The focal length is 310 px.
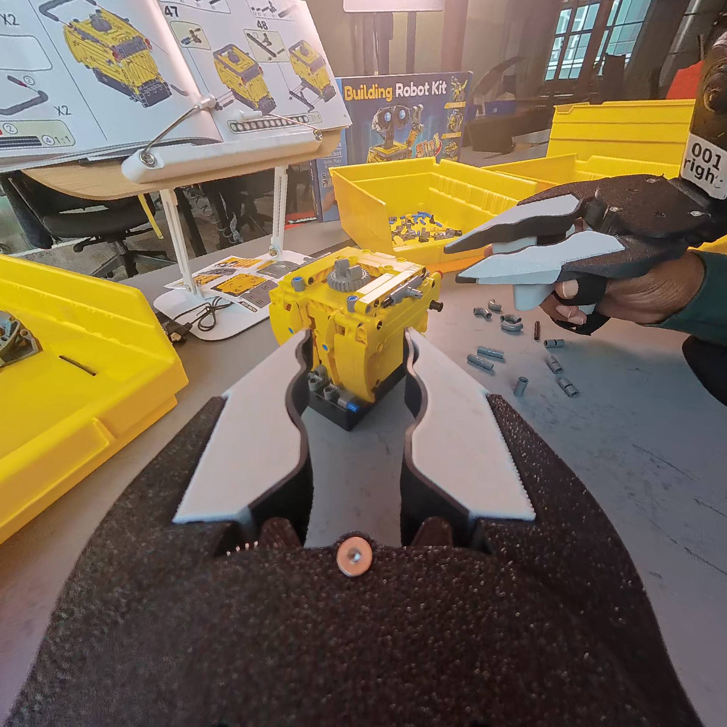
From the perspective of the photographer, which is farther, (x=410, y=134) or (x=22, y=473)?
(x=410, y=134)

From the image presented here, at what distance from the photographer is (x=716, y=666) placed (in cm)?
13.2

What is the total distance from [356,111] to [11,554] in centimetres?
69.5

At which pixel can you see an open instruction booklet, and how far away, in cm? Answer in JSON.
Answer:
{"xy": [157, 67], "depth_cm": 24.1}

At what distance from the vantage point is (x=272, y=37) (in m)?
0.32

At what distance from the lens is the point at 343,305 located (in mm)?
190

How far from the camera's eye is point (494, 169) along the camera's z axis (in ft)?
1.62

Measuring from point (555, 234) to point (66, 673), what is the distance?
30.7 centimetres

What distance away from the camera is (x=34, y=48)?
0.660 feet

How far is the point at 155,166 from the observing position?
0.24 metres

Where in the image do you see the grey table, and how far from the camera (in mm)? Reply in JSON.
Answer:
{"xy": [590, 452], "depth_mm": 213}

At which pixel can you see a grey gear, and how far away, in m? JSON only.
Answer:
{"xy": [348, 275], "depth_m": 0.199}

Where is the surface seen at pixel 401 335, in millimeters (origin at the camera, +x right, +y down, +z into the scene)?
(26, -20, 211)

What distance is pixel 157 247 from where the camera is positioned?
250.1cm

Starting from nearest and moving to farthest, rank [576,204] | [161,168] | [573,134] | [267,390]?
[267,390] → [576,204] → [161,168] → [573,134]

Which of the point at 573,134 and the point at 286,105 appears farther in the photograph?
the point at 573,134

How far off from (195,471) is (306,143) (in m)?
0.39

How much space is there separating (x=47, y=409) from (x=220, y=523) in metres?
0.31

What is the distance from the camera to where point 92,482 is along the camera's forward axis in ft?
0.69

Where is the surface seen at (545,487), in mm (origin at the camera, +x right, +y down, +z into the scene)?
(41, 28, 68)
